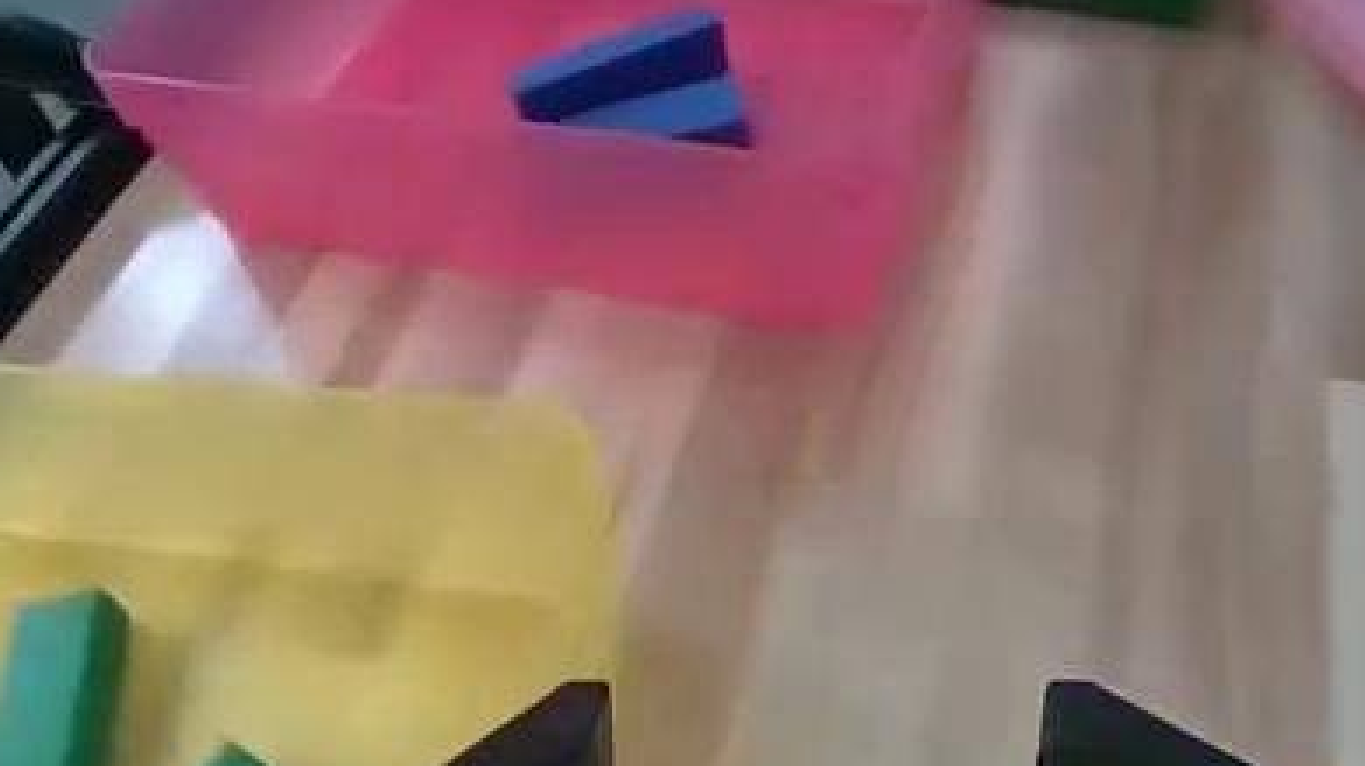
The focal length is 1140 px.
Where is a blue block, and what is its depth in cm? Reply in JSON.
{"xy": [670, 54], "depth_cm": 38.0}
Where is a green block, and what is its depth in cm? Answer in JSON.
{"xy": [47, 739], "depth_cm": 26.4}
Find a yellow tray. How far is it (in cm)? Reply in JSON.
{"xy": [344, 543], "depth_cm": 29.9}
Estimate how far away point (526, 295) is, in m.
0.36
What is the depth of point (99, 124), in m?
0.42
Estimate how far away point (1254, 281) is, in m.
0.32
